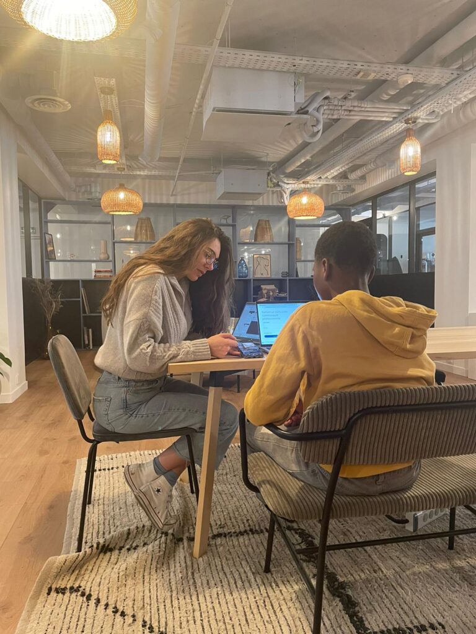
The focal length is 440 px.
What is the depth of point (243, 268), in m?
7.910
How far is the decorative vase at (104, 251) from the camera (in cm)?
764.8
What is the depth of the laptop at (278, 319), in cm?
197.2
